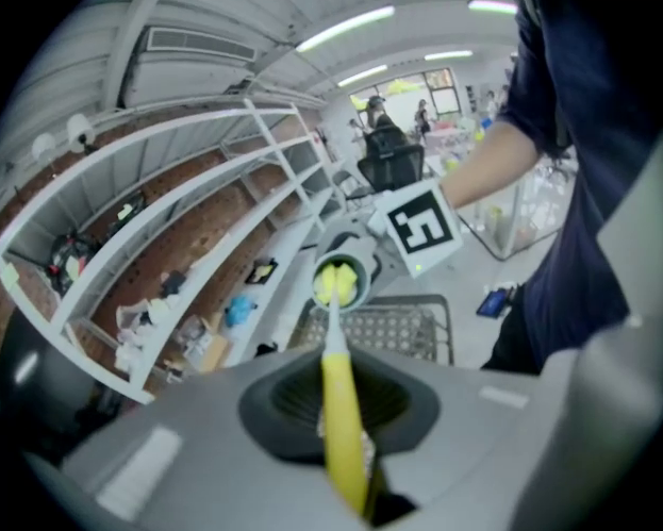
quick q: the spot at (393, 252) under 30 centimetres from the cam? Yes
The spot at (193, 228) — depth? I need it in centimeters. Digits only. 113.8
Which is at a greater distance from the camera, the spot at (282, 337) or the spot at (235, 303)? spot at (282, 337)
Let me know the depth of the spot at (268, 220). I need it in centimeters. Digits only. 196.5
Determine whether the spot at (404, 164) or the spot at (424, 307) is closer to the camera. spot at (424, 307)
